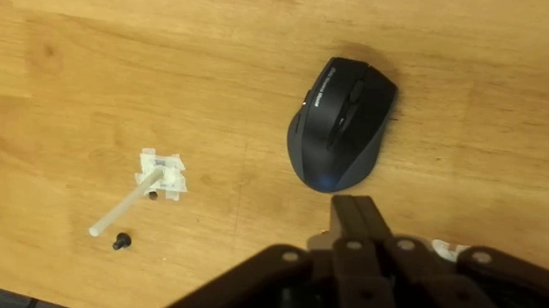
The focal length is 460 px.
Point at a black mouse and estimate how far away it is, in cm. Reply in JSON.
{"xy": [343, 136], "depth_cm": 32.2}
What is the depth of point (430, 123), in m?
0.338
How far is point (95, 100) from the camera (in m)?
0.397
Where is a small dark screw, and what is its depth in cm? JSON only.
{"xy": [122, 241], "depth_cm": 43.2}
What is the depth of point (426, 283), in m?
0.103
